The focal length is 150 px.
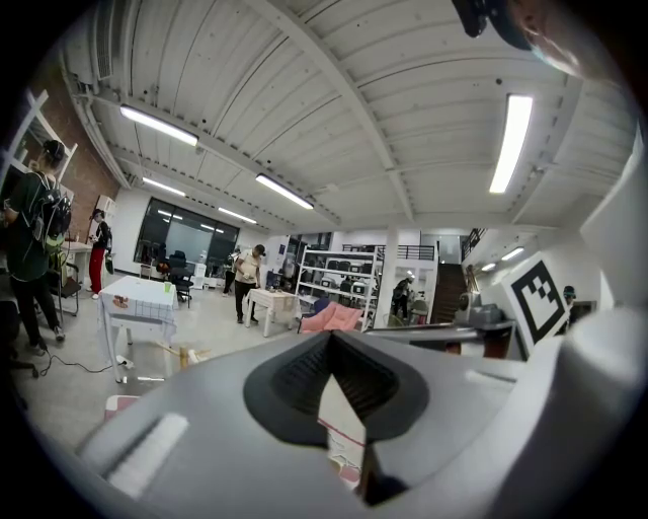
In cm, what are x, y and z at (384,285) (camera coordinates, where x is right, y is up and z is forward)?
(119.4, -56.3, 297.5)

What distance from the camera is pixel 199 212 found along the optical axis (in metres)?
4.104

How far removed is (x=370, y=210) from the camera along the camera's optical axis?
10.672ft

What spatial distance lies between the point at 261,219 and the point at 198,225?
241.2 centimetres

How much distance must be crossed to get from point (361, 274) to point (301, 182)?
2074 millimetres

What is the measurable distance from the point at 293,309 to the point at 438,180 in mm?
3415

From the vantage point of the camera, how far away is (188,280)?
2961 millimetres

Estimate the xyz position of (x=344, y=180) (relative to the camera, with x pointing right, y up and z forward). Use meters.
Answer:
(0.321, 1.299, 2.408)

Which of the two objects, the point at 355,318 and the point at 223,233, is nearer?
the point at 355,318

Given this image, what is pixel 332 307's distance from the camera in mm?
2462

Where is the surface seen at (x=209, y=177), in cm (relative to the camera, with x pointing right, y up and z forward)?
(-264.5, 181.5, 273.4)

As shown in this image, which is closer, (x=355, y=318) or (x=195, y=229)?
(x=355, y=318)

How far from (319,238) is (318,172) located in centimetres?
301.1

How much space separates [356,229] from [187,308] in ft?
14.089

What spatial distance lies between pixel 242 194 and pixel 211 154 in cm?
144.5

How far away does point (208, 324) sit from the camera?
2.161 meters

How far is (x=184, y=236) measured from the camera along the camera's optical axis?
4.036m

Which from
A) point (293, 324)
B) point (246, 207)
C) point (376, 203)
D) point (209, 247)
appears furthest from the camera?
point (209, 247)

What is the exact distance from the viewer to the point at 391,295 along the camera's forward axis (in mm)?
2912

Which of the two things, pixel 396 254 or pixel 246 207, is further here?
pixel 246 207

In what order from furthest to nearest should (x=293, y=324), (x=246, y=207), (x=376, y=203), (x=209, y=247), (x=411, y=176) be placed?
(x=209, y=247) > (x=246, y=207) > (x=293, y=324) > (x=376, y=203) > (x=411, y=176)

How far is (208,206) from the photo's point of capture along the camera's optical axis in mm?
4198

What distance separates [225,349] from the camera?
1.685 m
